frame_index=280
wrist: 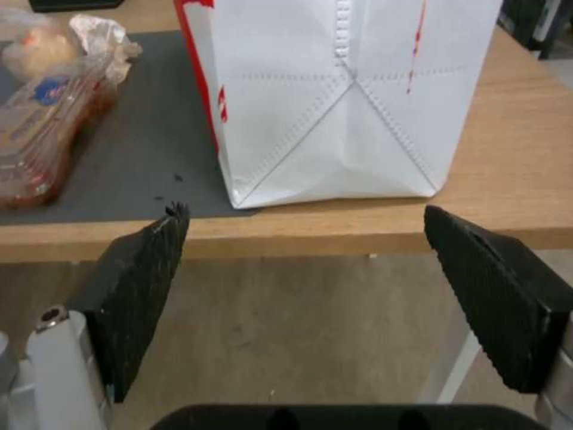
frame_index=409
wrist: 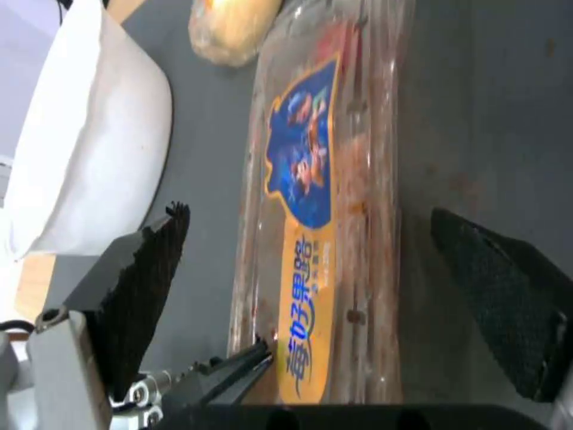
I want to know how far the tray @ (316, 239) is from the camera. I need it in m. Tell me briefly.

0.136 m, roughly.

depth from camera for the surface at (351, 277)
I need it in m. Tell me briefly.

Maybe 0.125 m.

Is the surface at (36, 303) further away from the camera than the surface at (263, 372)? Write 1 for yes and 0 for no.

1

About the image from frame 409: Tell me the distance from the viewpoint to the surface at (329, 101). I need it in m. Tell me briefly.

Estimated at 0.141 m.

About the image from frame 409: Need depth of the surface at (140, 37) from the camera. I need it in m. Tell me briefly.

It's about 0.413 m away.

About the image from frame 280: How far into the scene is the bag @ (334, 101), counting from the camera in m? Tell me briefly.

About 0.220 m from the camera.

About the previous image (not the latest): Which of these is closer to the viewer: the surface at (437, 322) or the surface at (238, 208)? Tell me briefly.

The closer one is the surface at (238, 208).

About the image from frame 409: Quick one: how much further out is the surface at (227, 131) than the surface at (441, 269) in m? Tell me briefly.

0.120 m behind.

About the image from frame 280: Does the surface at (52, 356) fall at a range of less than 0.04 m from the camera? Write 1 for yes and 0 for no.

0

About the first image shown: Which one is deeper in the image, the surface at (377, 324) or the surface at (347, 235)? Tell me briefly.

It would be the surface at (377, 324).

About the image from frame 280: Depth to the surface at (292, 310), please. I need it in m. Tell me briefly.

About 1.067 m from the camera.

